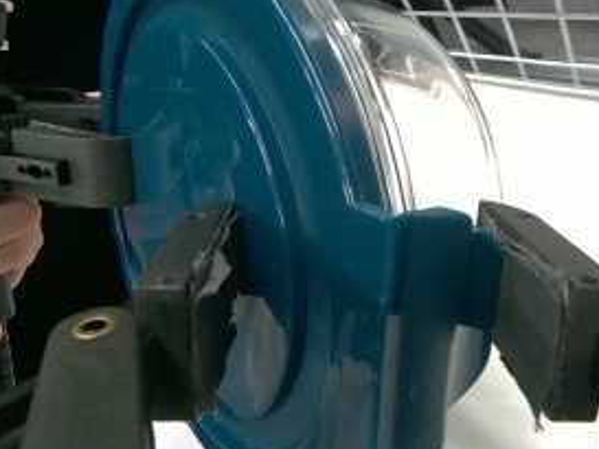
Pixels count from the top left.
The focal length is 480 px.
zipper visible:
N
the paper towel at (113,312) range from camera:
paper towel not visible
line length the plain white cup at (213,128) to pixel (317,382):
no plain white cup in this image
